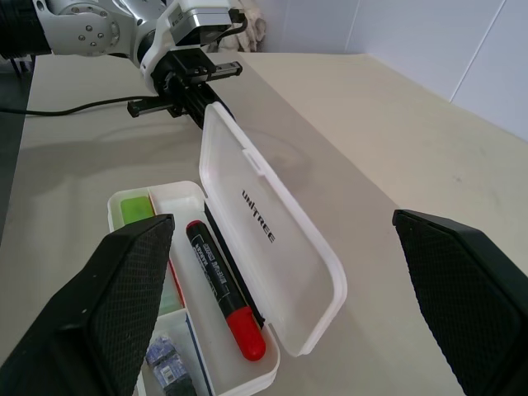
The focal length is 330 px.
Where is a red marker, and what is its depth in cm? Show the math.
Pixel: (237, 313)
Edge pixels: (215, 295), (235, 286)
Span in pixels = √((235 − 215)² + (295 − 286)²) = 22 px
True span ≈ 1.6 cm
Distance from the camera = focal length × true span ÷ span in pixels = 330 × 1.6 ÷ 22 = 24.0 cm
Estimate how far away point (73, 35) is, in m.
0.30
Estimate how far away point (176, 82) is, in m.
0.30
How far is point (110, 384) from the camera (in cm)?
6.0
